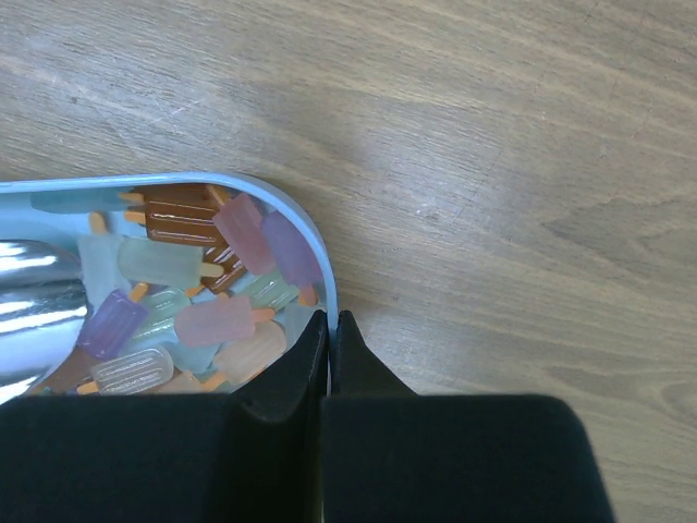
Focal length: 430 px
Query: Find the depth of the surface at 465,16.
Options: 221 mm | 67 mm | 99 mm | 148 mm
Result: 148 mm
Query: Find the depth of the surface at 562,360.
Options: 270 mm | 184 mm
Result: 184 mm
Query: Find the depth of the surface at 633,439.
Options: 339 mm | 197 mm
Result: 197 mm
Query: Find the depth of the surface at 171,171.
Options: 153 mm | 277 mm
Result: 153 mm
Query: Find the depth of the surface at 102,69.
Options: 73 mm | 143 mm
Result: 143 mm
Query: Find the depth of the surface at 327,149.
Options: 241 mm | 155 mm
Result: 155 mm
